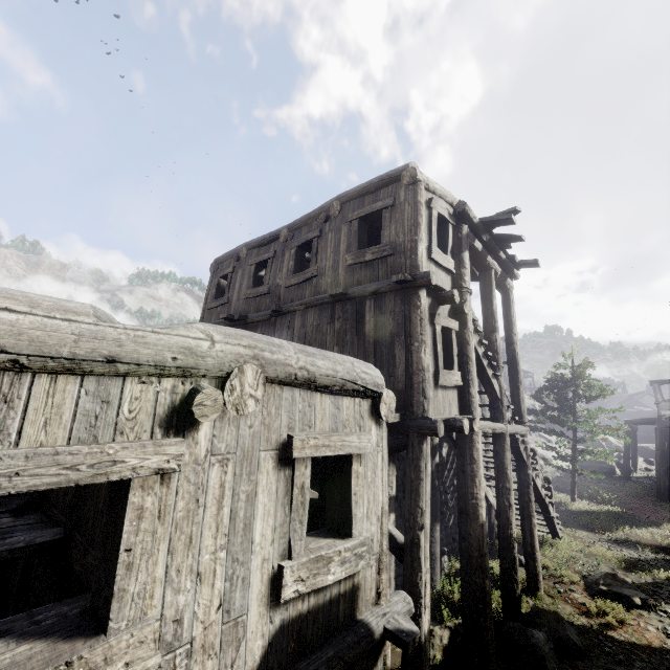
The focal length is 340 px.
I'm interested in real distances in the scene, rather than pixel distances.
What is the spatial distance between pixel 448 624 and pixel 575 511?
1506 centimetres

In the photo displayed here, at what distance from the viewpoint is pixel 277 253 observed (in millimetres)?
10602

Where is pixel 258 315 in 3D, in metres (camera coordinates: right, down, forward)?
(-2.35, -0.59, 10.22)

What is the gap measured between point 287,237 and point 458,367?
6278 millimetres

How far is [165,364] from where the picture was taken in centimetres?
245

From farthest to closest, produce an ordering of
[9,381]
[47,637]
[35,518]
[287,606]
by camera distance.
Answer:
1. [35,518]
2. [287,606]
3. [47,637]
4. [9,381]

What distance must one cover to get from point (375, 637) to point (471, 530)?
4168mm

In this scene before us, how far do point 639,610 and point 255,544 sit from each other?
12.9 metres

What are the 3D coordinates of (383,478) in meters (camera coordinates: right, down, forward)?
(0.63, 1.88, 4.37)

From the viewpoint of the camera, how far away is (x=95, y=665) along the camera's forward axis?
6.35 ft

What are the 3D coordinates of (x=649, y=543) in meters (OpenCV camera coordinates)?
(13.47, 8.94, 14.34)

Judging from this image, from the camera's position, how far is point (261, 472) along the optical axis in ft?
9.83

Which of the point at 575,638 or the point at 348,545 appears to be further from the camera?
the point at 575,638

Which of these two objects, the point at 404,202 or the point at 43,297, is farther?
the point at 404,202

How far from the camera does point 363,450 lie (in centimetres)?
398

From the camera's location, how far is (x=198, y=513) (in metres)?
2.55

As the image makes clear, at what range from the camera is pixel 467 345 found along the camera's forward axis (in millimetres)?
8070

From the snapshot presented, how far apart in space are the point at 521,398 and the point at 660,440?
1944cm

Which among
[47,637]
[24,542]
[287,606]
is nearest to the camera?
[47,637]

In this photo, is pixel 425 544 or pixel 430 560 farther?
pixel 430 560

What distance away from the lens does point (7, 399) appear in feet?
6.12

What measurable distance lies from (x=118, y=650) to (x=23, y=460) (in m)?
1.30

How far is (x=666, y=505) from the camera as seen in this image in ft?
65.4
